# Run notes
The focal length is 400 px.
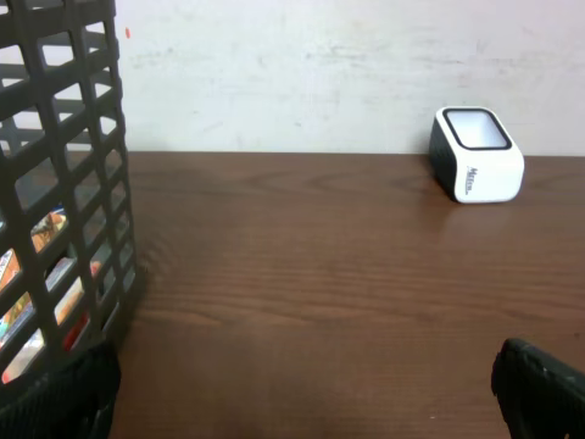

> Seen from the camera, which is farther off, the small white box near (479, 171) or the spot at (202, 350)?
small white box near (479, 171)
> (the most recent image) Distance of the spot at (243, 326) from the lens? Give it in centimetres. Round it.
32
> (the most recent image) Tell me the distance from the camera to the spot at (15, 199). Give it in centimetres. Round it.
16
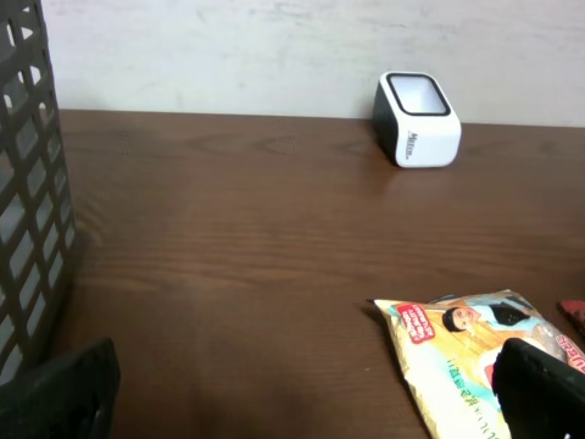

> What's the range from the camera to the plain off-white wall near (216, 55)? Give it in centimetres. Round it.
54
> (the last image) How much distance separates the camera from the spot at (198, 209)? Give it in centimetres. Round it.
40
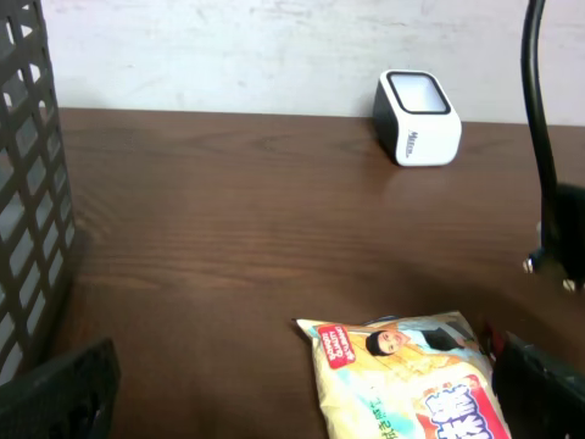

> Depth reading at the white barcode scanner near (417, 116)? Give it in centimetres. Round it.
48
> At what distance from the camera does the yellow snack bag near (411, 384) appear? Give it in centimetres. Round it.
25
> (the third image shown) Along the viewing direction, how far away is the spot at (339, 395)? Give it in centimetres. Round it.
24
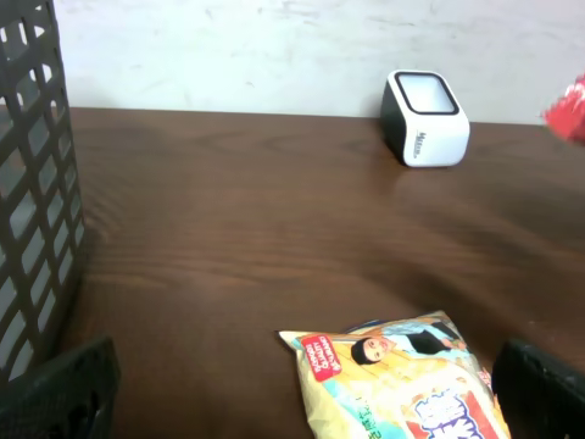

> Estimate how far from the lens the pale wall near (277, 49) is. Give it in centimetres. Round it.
54
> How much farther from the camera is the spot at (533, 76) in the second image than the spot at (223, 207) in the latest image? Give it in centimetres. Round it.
20
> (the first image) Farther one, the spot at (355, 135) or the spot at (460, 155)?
spot at (355, 135)
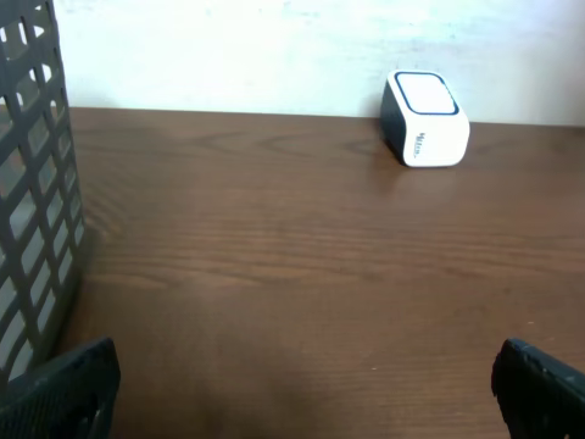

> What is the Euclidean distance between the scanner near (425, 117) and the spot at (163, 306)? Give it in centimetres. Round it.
35
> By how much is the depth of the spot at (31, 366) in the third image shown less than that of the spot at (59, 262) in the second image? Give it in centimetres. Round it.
6
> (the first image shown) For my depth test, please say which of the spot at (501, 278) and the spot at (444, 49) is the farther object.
spot at (444, 49)
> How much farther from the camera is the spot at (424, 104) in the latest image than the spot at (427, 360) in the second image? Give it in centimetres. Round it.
22
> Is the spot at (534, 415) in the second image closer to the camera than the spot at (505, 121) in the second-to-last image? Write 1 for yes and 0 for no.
1
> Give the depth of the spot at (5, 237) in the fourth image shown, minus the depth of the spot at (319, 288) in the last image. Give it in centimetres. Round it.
-13
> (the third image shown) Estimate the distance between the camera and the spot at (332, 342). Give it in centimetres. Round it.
27
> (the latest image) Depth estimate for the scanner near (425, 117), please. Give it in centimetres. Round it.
45
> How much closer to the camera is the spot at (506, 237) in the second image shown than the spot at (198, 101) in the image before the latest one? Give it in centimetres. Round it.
17
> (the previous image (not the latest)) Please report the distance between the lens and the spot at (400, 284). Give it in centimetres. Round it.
34
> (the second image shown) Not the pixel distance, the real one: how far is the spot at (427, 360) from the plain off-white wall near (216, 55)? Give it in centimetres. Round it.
47
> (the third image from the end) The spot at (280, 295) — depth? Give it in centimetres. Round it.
32
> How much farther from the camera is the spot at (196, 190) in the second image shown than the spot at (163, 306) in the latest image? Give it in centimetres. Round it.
14
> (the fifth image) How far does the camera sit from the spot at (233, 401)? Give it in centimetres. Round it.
24
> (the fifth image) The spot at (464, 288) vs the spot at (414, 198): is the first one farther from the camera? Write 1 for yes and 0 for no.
0
